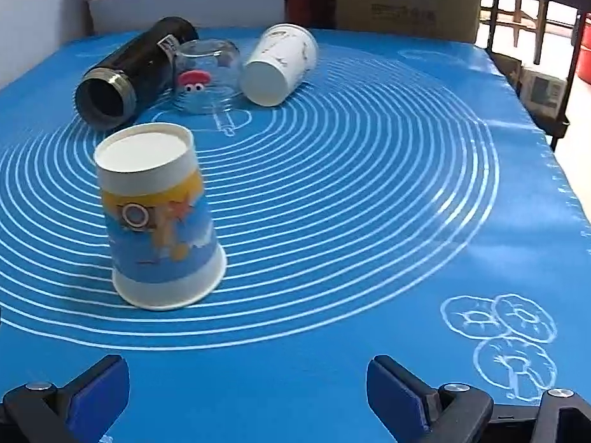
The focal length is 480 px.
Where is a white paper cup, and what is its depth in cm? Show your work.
Position in the image: (166, 251)
Endpoints: (145, 124), (175, 307)
Apparent size = sqrt((175 - 145)^2 + (307 - 124)^2) = 185 px
True size ≈ 10.1 cm
Distance = focal length * true size / apparent size = 480 * 10.1 / 185 = 26.2 cm
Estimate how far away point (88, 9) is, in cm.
76.2
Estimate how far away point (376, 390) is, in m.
0.128
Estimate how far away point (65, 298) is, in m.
0.269
